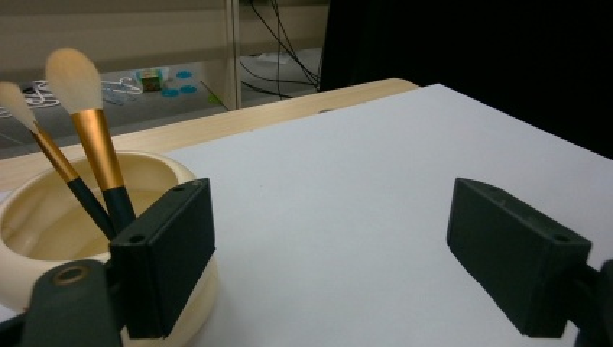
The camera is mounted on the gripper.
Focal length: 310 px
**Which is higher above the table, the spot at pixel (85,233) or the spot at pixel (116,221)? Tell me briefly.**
The spot at pixel (116,221) is higher.

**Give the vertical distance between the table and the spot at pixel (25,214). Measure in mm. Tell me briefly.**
Its height is 87 mm.

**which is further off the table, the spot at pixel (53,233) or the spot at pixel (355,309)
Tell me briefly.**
The spot at pixel (53,233) is higher.

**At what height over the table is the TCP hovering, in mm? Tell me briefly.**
The tips are 142 mm up.

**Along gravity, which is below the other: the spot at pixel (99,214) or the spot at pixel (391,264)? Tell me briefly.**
It's the spot at pixel (391,264).

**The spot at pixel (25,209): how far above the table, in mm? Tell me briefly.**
It's 89 mm up.

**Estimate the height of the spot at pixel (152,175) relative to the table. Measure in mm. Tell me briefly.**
Its height is 84 mm.

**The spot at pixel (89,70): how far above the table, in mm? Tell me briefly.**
Its height is 145 mm.

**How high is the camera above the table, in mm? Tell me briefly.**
It's 217 mm up.

